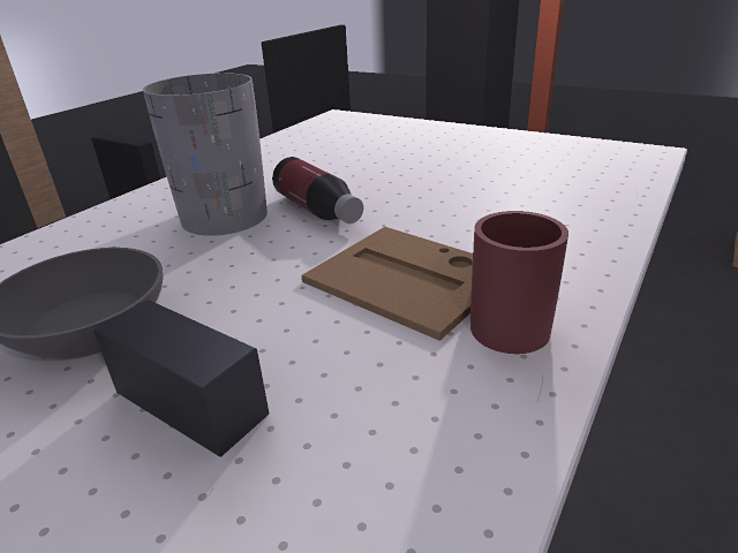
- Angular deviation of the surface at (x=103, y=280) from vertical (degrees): 40 degrees
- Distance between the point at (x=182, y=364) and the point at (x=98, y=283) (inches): 8.9 inches
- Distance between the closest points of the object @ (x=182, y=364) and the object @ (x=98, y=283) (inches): 0.9 inches
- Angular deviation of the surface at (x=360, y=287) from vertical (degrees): 90 degrees
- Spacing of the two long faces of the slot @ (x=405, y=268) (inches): 0.8 inches
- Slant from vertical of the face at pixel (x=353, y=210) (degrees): 0 degrees
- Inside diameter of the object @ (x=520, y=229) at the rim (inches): 2.2 inches
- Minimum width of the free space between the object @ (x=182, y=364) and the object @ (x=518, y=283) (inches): 6.6 inches
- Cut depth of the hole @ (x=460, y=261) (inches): 0.2 inches
